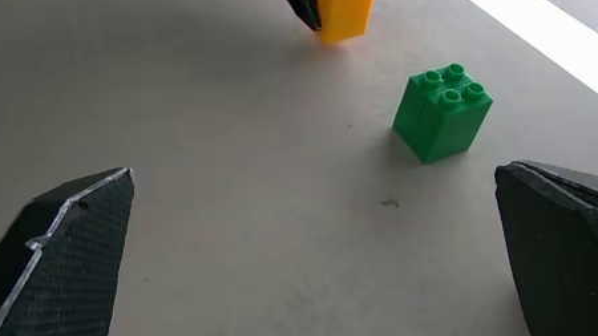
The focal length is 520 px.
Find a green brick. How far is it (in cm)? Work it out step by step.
Location: (440, 117)
Endpoints: (408, 144), (473, 80)
Size in pixels = sqrt((473 - 408)^2 + (144 - 80)^2) = 91 px
Physical size: about 4.6 cm
Distance = focal length * physical size / size in pixels = 520 * 4.6 / 91 = 26.3 cm
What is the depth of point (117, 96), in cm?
28.8
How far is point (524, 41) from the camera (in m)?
0.355
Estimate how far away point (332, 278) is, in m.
0.223
